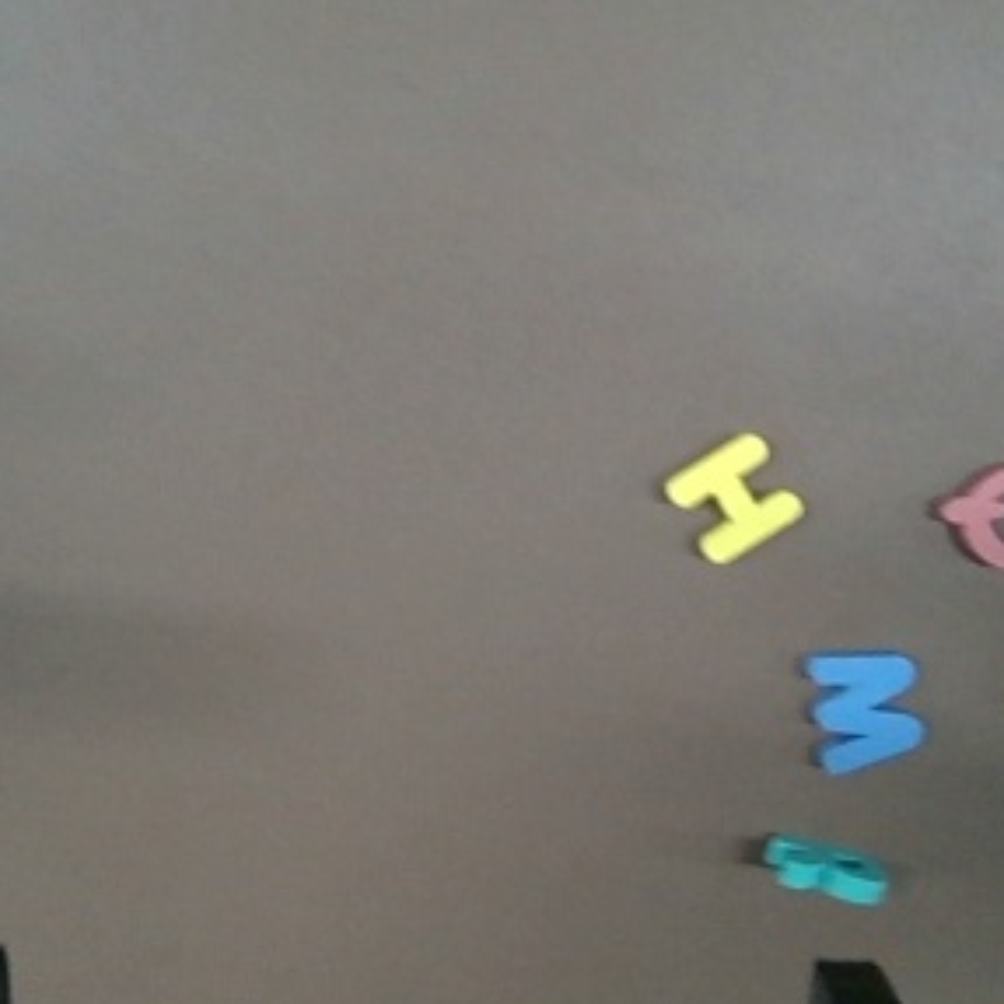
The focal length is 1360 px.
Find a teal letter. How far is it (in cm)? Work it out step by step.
Location: (823, 869)
Edges: (763, 854), (885, 885)
Apparent span = sqrt((885 - 763)**2 + (885 - 854)**2) = 126 px
True span ~ 3.8 cm
Depth = focal length * true span / apparent span = 1360 * 3.8 / 126 = 41.0 cm
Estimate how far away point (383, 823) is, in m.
0.430
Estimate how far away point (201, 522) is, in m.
0.411
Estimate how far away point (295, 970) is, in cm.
43.7
